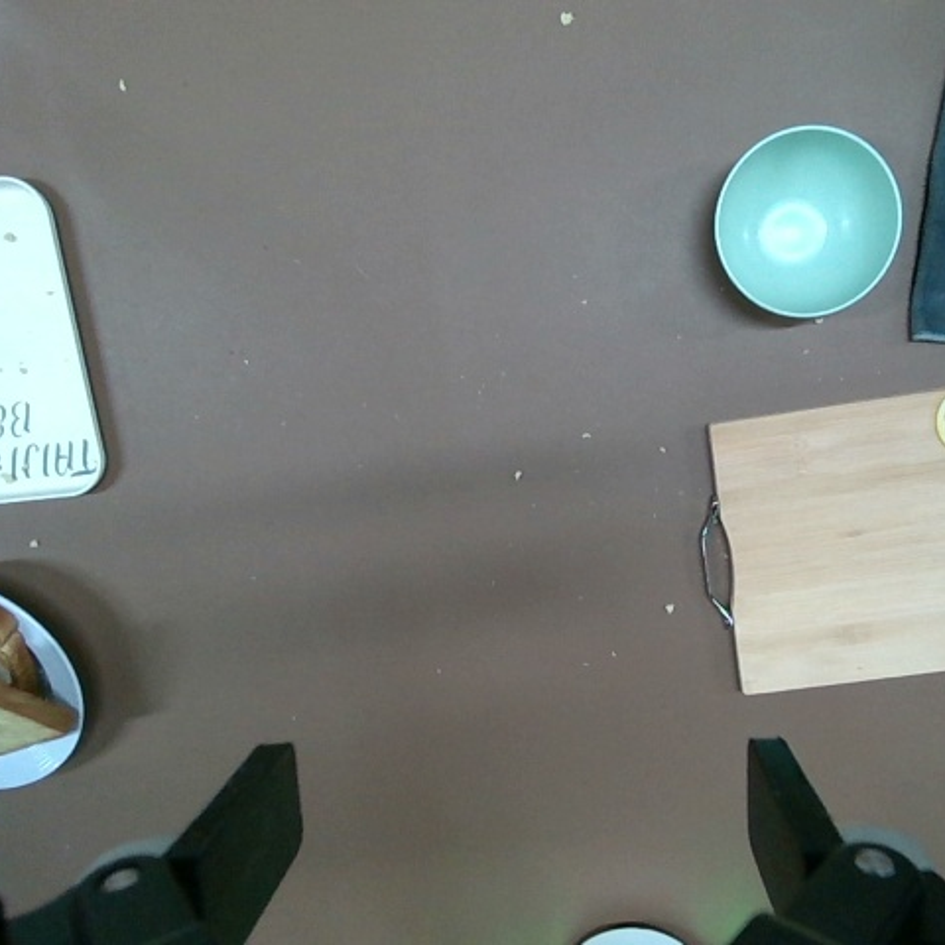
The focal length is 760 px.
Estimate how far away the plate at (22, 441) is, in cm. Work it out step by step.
True size ≈ 27.1 cm
Edge pixels: (22, 182), (22, 501)
Size in pixels = 501 − 182 = 319 px
Depth = focal length × true size / size in pixels = 760 × 27.1 / 319 = 64.6 cm
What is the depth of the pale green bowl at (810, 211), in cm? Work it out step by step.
True size ≈ 13.8 cm
Edge pixels: (808, 126), (808, 317)
Size in pixels = 317 − 126 = 191 px
Depth = focal length × true size / size in pixels = 760 × 13.8 / 191 = 54.9 cm
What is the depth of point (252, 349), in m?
0.64
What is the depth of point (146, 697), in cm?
70.0
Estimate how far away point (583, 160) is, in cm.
59.8
